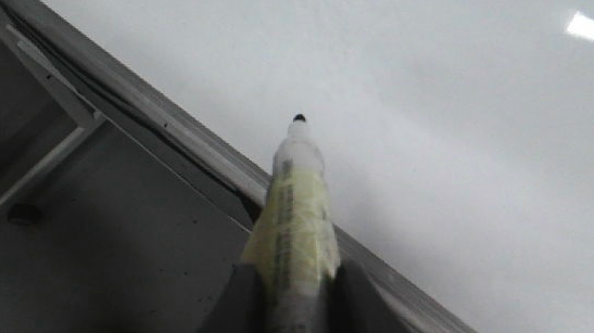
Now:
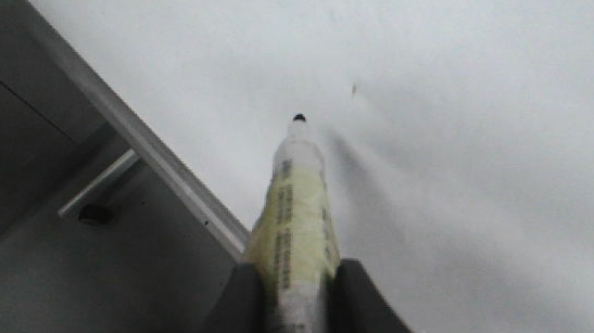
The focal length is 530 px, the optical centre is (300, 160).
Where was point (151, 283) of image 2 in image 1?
[88, 277]
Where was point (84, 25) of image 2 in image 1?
out of view
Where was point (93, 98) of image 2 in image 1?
[51, 33]
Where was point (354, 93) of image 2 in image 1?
out of view
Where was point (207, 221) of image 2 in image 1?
[165, 124]
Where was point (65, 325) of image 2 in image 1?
out of view
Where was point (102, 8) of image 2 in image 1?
out of view
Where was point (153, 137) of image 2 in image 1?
[110, 59]
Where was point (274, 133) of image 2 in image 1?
[221, 33]
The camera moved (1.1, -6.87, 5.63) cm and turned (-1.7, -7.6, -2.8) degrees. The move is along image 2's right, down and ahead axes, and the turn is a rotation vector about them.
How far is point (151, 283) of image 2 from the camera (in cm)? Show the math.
Same point in image 1: (88, 277)
Lens distortion: small
Corrected for the turn = (88, 277) rotated by (1.7, 7.6, 2.8) degrees = (162, 248)
Parallax in y = 248 - 283 = -35 px
Pixels from centre = 248 - 160 = 88 px
Depth = (focal length * move down - pixels from centre * move ahead) / parallax = (530 * (-6.87) - 88 * 5.63) / (-35) = (-3641.1 - 495.44) / (-35) = -4136.54 / (-35) = 118.2 cm
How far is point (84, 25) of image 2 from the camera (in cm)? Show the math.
Same point in image 1: out of view, so can't triangulate
Depth: about 32.7 cm
